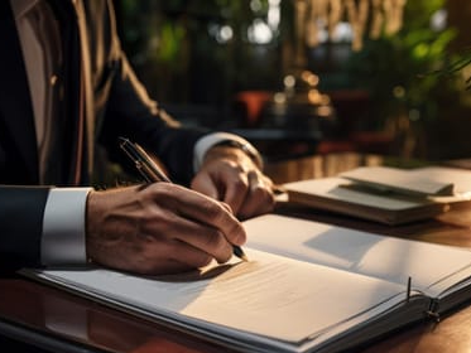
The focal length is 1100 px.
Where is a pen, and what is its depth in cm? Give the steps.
Position in the image: (157, 174)
Opposite edges: (120, 139), (246, 260)
Apparent size = √((246 − 120)² + (260 − 139)²) = 175 px
True size ≈ 15.3 cm
Distance from the camera = focal length × true size / apparent size = 1100 × 15.3 / 175 = 96.2 cm
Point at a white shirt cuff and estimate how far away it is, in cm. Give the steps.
Position in the image: (65, 227)
Opposite edges: (61, 264), (68, 188)
Apparent size = √((68 − 61)² + (264 − 188)²) = 76 px
True size ≈ 6.2 cm
Distance from the camera = focal length × true size / apparent size = 1100 × 6.2 / 76 = 89.7 cm
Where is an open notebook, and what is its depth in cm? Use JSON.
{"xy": [298, 290], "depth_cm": 84.3}
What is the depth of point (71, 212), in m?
0.913
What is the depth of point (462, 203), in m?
1.225
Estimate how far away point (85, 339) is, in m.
0.768
